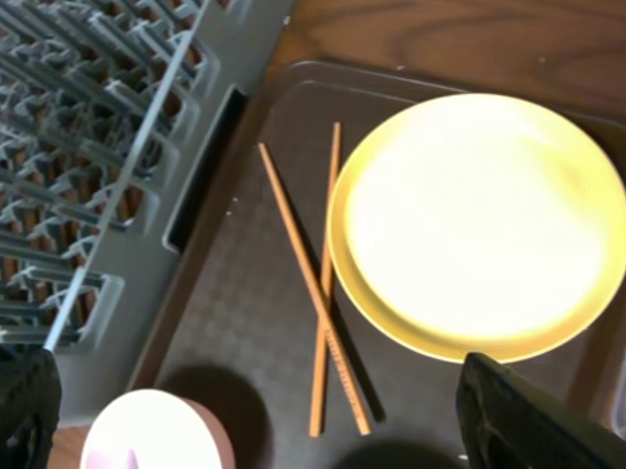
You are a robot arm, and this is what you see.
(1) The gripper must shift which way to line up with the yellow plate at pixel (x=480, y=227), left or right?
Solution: Right.
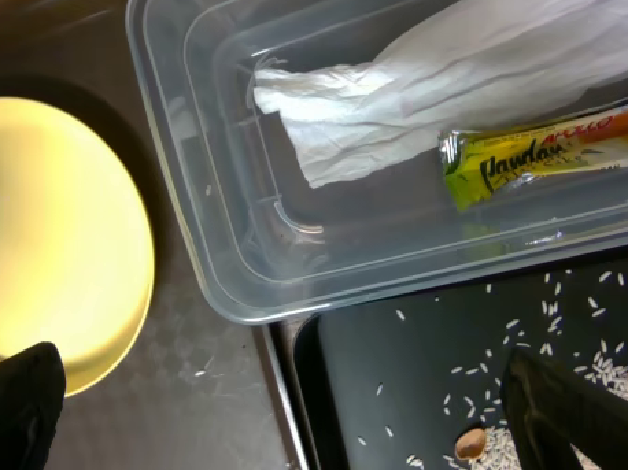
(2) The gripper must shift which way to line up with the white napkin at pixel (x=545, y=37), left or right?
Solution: Right.
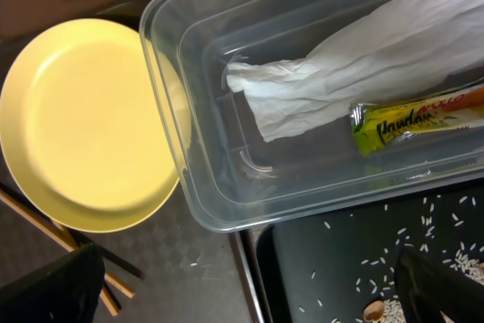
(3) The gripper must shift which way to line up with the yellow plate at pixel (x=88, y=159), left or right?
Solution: Left.
